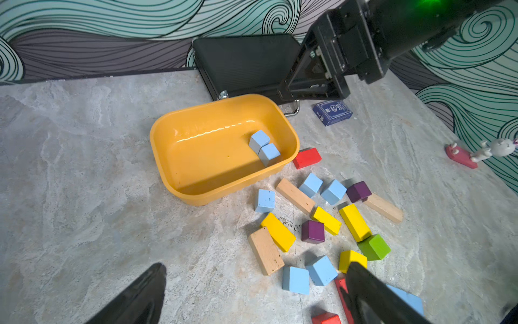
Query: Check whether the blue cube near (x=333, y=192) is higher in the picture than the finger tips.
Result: Yes.
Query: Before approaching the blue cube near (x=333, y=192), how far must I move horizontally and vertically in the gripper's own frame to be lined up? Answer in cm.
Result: Right 14.7 cm; down 11.2 cm.
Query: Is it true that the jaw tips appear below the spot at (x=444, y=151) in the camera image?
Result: Yes.
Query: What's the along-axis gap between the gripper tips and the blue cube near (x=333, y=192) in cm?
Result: ~22.2 cm.
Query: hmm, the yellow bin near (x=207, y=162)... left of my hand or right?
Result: Left.
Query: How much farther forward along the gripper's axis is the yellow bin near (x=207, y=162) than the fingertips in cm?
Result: ~25.7 cm.
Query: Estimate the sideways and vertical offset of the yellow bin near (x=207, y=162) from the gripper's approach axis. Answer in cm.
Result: Left 9.4 cm; down 7.0 cm.
